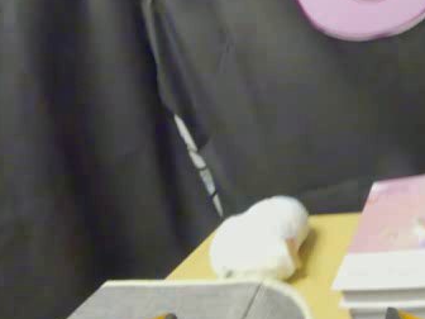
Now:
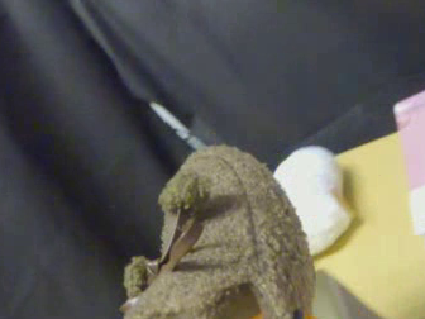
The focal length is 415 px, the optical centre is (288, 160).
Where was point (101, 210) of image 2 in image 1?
[89, 190]
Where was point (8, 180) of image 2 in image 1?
[23, 134]
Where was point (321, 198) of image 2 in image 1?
[276, 240]
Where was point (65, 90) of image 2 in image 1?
[106, 78]
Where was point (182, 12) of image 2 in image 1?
[233, 46]
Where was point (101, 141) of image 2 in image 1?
[117, 132]
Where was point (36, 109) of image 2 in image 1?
[74, 85]
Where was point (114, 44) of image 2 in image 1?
[165, 55]
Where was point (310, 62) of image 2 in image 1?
[324, 124]
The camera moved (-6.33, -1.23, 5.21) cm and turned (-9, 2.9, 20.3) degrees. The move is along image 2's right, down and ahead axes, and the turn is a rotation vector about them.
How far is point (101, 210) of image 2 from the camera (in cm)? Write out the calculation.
Same point in image 1: (89, 190)
Lens distortion: too large to triangulate
Depth by eye: about 65.5 cm
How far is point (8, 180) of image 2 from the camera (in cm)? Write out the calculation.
Same point in image 1: (23, 134)
Lens distortion: too large to triangulate
Depth by eye: about 53.3 cm
